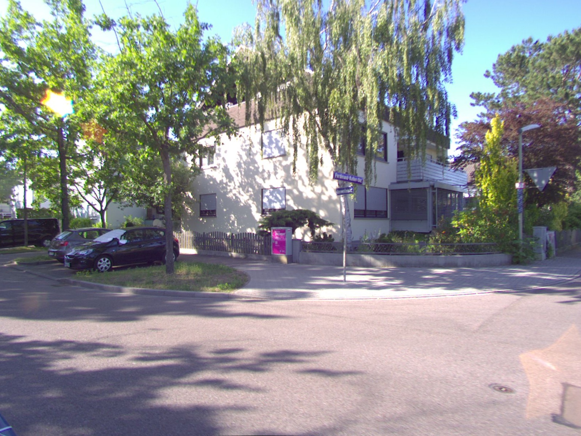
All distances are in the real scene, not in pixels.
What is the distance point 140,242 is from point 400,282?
8673 millimetres

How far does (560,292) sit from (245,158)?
1396cm

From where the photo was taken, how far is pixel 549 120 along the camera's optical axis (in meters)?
15.5

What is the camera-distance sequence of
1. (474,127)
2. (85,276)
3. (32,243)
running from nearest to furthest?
(85,276), (474,127), (32,243)

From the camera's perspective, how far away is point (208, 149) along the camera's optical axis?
11775 millimetres

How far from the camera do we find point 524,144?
15954mm

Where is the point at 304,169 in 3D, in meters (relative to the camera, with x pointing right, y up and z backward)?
(0.58, 2.13, -16.34)

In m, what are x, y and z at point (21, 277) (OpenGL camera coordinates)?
(-8.77, -1.87, -11.17)

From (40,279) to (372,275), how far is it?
398 inches

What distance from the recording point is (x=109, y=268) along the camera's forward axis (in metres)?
11.7

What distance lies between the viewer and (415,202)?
18.0m

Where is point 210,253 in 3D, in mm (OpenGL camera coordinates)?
(-3599, -1543, -15959)

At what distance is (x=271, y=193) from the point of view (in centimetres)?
1761

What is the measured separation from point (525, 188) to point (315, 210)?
7535mm

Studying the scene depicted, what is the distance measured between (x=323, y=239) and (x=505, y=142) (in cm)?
817

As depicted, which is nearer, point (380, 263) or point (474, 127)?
point (380, 263)

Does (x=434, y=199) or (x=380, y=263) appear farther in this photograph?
(x=434, y=199)

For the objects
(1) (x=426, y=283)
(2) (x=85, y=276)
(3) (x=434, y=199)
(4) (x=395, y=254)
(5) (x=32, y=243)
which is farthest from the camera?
(5) (x=32, y=243)

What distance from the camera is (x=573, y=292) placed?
8.46 metres

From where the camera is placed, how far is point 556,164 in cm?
1492

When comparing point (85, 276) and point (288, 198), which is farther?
point (288, 198)

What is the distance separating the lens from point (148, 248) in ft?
41.8

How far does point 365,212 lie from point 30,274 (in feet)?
44.4
